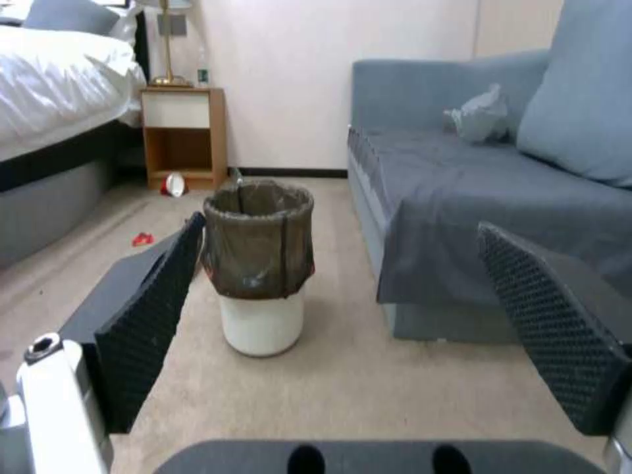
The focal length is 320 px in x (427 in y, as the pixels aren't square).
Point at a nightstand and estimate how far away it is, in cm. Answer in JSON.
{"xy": [183, 119], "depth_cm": 167.3}
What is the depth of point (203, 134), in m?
1.93
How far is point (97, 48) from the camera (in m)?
1.35
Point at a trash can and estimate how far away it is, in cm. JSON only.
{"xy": [257, 261], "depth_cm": 63.8}
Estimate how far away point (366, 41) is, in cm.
187.0
